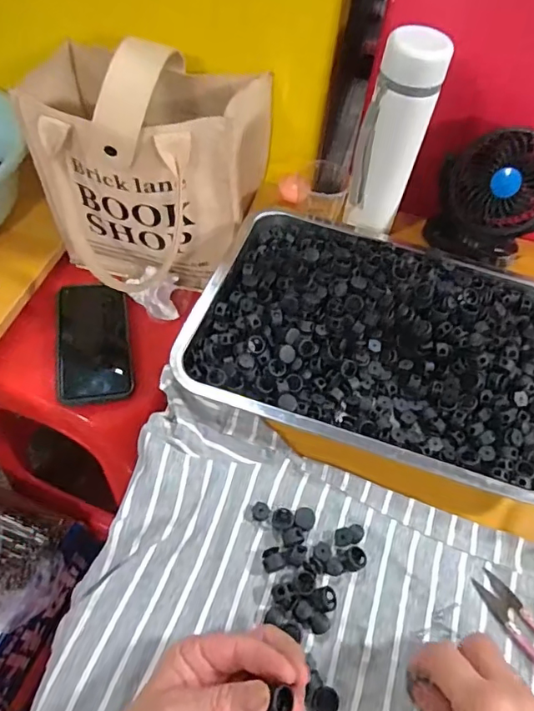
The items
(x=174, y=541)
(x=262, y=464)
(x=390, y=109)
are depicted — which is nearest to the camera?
(x=174, y=541)

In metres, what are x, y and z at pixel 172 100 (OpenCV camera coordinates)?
(-0.102, -0.276, 0.560)

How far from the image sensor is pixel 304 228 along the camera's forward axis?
0.584m

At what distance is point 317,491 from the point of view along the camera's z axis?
0.421m

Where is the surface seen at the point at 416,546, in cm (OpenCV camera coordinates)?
(11.9, 15.2, 40.0)

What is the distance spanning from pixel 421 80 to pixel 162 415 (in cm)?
37.8

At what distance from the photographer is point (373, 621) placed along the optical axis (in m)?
0.369

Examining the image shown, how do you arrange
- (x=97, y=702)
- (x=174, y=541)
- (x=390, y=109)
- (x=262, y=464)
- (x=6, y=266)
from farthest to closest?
(x=6, y=266)
(x=390, y=109)
(x=262, y=464)
(x=174, y=541)
(x=97, y=702)

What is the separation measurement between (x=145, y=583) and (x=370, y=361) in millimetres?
268

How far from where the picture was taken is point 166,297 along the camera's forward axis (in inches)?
24.16

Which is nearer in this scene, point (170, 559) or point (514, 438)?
point (170, 559)

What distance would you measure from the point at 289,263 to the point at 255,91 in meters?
0.176

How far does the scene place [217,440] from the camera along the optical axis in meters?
0.438

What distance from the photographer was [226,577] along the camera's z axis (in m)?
0.382

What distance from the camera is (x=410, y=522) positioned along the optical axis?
41.0cm

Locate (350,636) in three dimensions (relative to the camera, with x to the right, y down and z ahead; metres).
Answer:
(0.060, 0.203, 0.362)

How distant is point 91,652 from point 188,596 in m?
0.073

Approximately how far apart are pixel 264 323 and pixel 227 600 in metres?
0.234

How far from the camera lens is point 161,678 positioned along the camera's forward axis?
12.17 inches

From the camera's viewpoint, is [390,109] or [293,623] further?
[390,109]

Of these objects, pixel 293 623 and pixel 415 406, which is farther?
pixel 415 406

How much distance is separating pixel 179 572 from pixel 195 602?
2.5 cm

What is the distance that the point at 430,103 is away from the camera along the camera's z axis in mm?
483
